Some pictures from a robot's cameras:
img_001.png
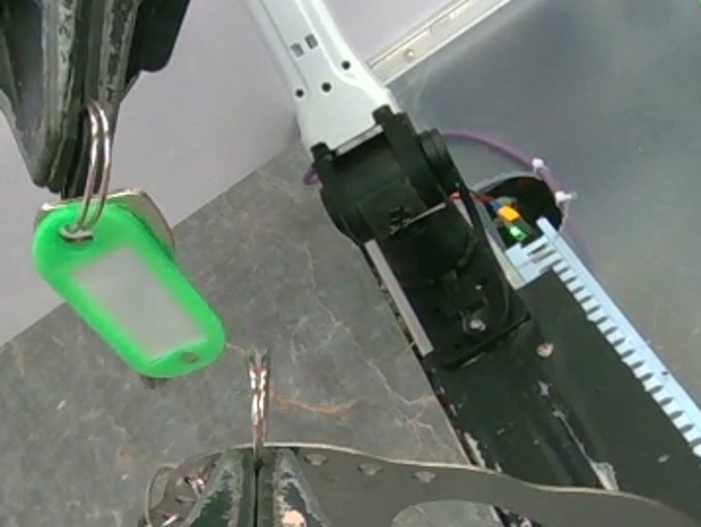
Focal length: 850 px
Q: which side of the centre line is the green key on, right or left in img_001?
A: Left.
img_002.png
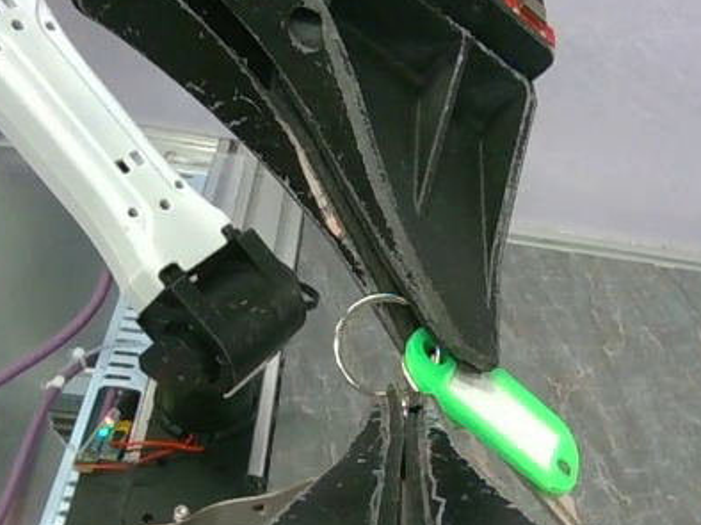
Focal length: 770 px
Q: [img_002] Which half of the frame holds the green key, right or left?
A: Right.
